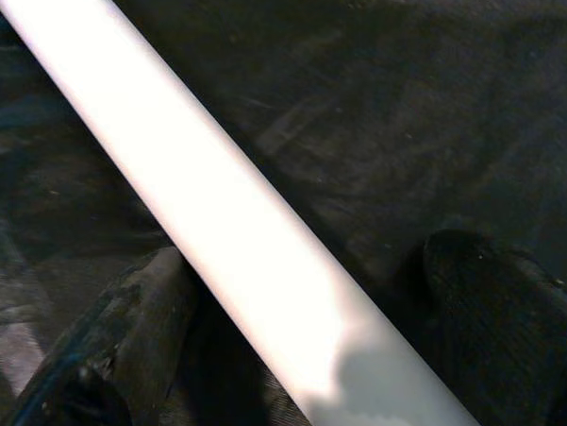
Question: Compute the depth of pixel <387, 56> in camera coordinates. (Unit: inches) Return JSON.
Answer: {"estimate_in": 4.8}

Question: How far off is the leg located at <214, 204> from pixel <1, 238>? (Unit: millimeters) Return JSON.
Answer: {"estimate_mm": 67}

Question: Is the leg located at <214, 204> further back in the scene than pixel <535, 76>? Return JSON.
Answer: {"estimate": false}

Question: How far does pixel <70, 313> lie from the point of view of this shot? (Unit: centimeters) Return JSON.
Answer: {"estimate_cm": 10.2}

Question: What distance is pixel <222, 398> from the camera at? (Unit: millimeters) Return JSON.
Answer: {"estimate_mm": 93}

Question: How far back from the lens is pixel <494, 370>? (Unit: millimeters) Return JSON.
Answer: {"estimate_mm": 71}

